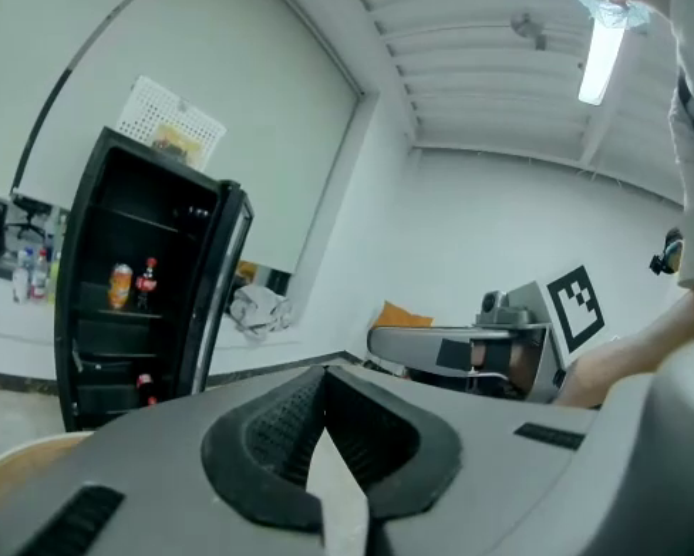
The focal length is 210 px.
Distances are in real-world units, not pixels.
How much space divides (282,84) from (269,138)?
40.4 cm

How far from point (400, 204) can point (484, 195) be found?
37.87 inches

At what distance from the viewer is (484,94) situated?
4.906 feet

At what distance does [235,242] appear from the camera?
84.8cm

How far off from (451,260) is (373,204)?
1017mm

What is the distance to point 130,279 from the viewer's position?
46.4 centimetres

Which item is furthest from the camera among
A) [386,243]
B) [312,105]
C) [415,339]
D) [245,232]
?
[386,243]

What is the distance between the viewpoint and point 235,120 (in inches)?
36.25

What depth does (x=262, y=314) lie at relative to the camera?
4.265ft

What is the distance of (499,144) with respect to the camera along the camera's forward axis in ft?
6.291

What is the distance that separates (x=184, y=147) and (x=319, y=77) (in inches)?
57.34

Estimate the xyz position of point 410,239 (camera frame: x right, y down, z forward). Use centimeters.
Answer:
(72.2, -42.8, 237.9)

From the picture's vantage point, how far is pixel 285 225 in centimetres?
148.1

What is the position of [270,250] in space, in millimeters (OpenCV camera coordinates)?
(-537, -188, 1448)

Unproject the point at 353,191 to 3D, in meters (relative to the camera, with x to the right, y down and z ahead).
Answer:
(0.062, -0.725, 1.709)

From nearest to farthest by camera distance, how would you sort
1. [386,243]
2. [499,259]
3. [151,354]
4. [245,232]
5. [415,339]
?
[415,339] < [151,354] < [245,232] < [499,259] < [386,243]

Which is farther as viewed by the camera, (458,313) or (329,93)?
(458,313)

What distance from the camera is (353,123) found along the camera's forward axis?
5.531 feet

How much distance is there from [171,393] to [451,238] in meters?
2.506

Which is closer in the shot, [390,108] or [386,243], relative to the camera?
[390,108]

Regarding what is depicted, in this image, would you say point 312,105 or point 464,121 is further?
point 464,121

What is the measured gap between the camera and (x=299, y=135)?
131.7cm

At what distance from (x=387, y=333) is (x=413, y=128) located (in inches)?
113.05
